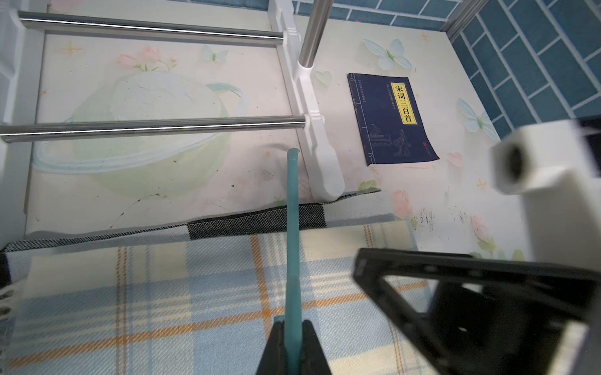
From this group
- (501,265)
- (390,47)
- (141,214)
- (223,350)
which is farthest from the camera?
(390,47)

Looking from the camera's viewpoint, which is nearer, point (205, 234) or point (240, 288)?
point (240, 288)

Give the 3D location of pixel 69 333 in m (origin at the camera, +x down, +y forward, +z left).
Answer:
(0.122, 0.174, 0.206)

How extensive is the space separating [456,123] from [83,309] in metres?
0.652

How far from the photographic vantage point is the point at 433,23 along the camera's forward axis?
1.958 feet

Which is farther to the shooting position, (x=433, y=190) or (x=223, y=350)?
(x=433, y=190)

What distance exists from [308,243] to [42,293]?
26.1 centimetres

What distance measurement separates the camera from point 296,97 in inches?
13.46

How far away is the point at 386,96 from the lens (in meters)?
0.432

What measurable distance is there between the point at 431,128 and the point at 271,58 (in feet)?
1.100

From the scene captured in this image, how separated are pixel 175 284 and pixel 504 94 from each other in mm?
738

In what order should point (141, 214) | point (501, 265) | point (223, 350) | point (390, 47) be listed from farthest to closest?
point (390, 47), point (141, 214), point (223, 350), point (501, 265)

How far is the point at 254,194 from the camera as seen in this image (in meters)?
0.296

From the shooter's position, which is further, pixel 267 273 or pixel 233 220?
pixel 233 220

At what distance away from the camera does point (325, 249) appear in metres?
0.270

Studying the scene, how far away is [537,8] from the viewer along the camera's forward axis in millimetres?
479

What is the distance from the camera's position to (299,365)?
67mm

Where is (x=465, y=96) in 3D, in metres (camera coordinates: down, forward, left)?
(-0.194, 0.525, -0.379)

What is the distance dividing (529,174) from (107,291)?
32.0 centimetres

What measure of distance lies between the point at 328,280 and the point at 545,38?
24.81 inches

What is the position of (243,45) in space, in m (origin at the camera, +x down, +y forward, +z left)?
(-0.232, 0.388, 0.100)

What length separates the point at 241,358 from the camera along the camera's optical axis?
20.3 centimetres

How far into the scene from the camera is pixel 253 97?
0.355 metres
